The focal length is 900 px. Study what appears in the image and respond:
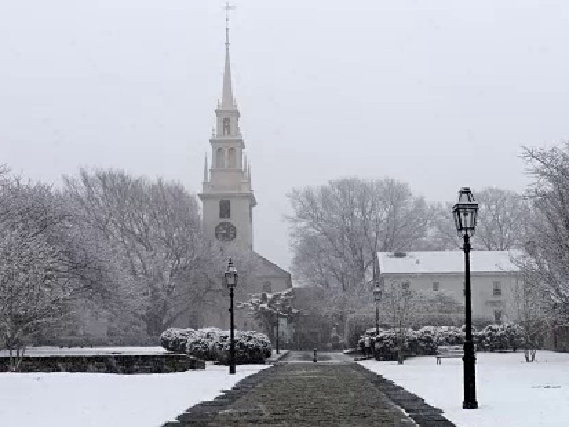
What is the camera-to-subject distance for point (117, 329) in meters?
70.3

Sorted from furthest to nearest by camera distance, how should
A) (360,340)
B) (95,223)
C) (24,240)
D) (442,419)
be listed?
(95,223)
(360,340)
(24,240)
(442,419)

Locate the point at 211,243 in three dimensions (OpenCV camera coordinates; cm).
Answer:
(-631, 256, 7792)

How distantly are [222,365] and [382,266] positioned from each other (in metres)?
39.5

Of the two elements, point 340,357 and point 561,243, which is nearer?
point 561,243

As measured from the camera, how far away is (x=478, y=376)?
82.5ft

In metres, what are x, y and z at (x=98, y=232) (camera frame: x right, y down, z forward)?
(-12.86, 1.29, 62.63)

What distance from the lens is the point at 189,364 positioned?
31.4 m

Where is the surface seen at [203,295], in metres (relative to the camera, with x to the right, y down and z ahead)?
(-6.72, 6.79, 74.63)

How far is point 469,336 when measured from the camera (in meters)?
15.7

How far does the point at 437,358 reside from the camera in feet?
127

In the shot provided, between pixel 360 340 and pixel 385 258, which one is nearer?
pixel 360 340

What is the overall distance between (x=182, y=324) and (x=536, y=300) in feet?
153

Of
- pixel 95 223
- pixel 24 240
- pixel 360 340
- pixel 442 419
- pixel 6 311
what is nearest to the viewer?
pixel 442 419

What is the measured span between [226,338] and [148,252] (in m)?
33.9

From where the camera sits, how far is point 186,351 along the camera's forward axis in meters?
40.4

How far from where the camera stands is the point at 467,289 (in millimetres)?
16061

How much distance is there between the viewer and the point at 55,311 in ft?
115

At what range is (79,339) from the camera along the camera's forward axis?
210ft

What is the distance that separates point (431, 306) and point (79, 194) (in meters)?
28.5

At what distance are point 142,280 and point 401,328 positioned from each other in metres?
30.9

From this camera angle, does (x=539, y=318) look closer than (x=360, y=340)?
Yes

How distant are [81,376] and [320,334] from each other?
58641 mm
